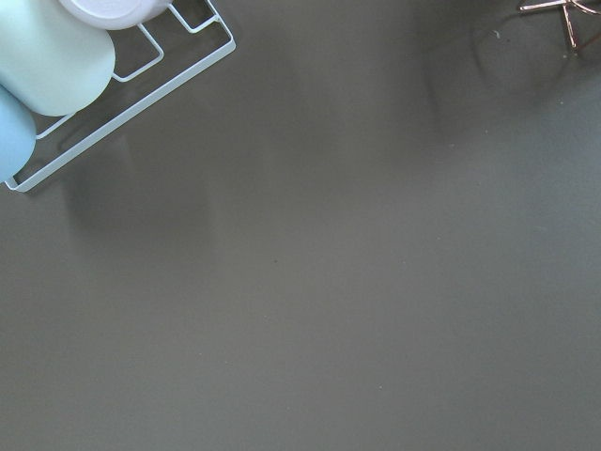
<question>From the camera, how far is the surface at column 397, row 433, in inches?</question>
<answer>14.0 in</answer>
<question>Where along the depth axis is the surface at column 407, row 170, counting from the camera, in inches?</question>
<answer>14.4 in</answer>
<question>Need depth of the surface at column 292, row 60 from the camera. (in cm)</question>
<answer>37.3 cm</answer>
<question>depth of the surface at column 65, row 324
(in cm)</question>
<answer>36.8 cm</answer>
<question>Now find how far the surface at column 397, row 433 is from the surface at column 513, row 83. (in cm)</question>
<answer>30.6 cm</answer>
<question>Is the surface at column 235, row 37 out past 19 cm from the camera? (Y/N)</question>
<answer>Y</answer>
